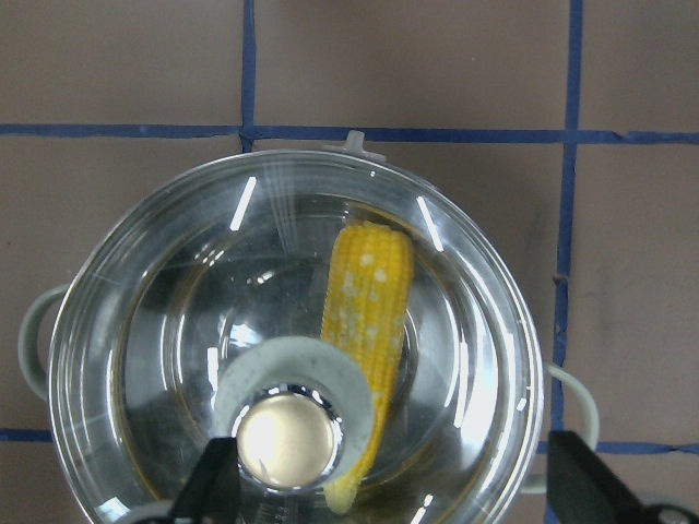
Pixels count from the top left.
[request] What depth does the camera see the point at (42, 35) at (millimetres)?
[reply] 378
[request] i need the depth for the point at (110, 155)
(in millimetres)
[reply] 382
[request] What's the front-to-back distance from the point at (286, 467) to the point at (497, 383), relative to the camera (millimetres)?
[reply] 82
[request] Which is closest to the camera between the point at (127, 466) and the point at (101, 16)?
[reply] point at (127, 466)
